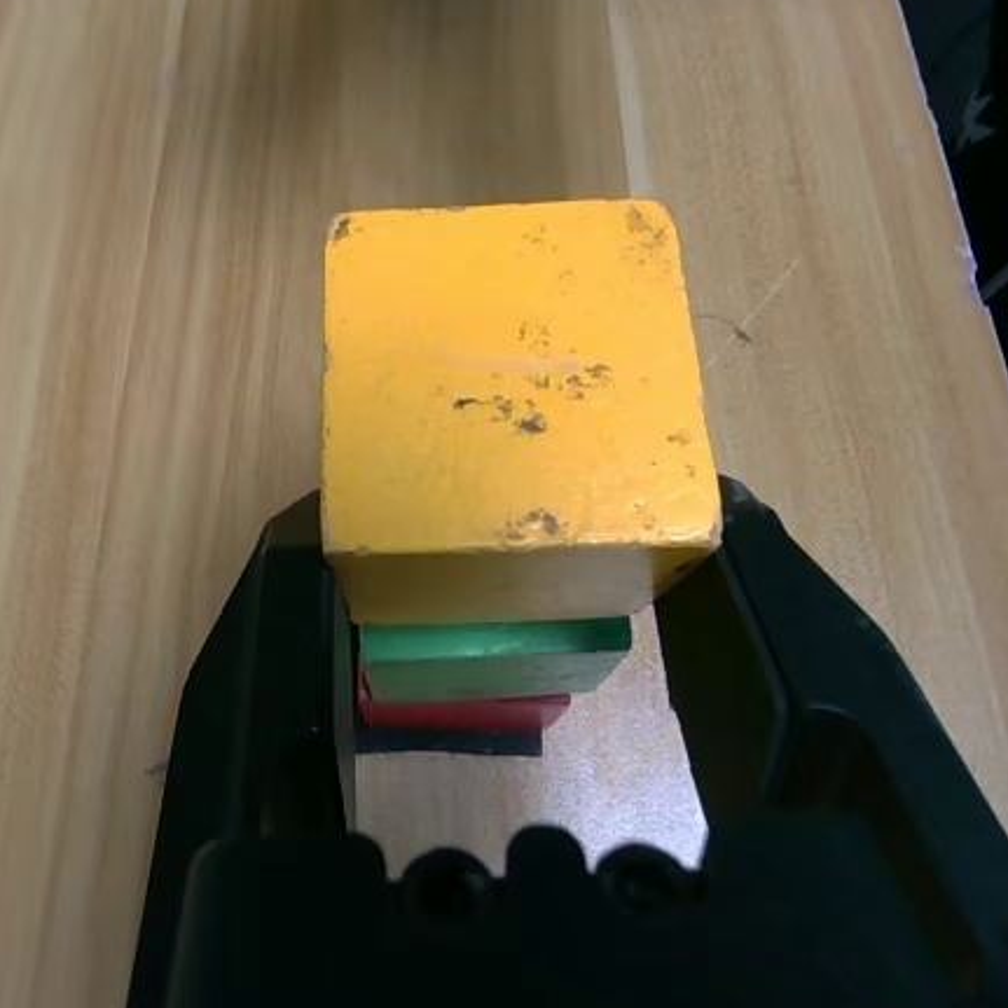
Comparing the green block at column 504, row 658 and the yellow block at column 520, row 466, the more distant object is the green block.
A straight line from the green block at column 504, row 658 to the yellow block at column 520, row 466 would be 37 millimetres long.
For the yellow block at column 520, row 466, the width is 39 millimetres.
